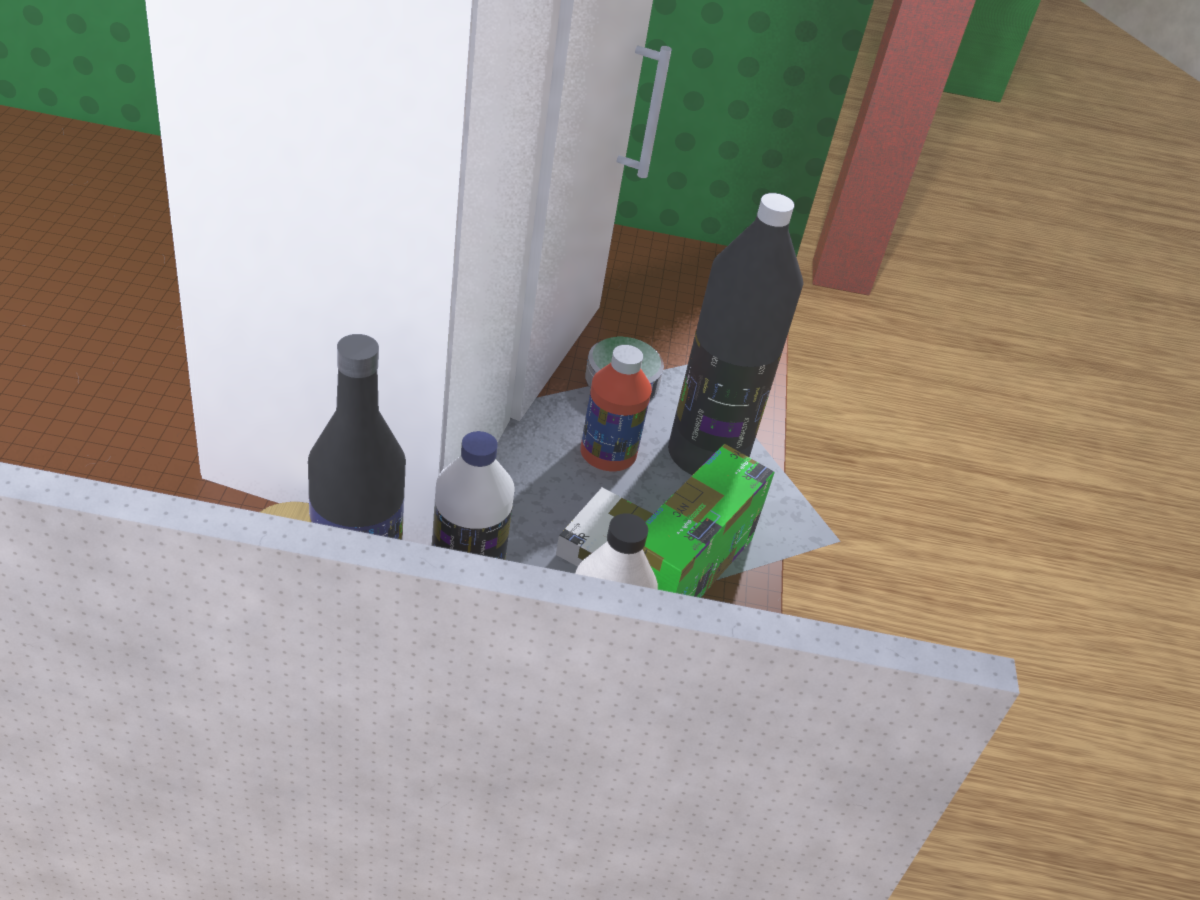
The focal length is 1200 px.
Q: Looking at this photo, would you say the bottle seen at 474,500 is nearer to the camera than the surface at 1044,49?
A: yes
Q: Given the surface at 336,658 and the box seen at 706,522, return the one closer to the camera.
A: the surface at 336,658
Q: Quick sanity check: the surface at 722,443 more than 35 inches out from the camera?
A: yes
